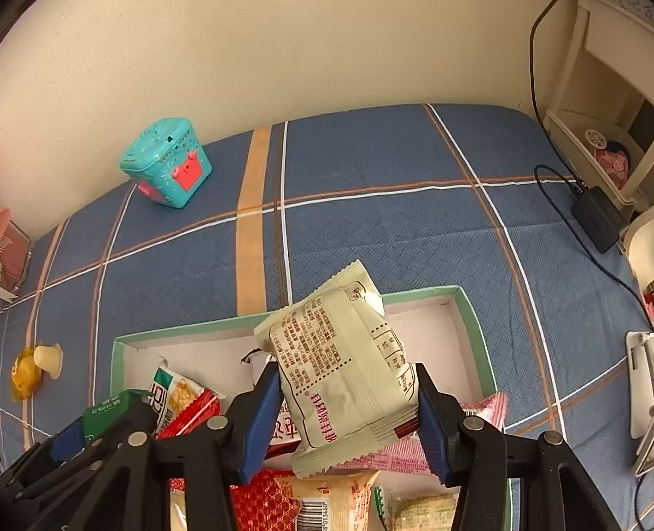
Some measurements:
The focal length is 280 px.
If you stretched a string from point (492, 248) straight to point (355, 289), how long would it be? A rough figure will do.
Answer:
168 millimetres
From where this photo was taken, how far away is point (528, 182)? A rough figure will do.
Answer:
256 millimetres
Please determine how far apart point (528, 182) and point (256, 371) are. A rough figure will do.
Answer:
334 millimetres
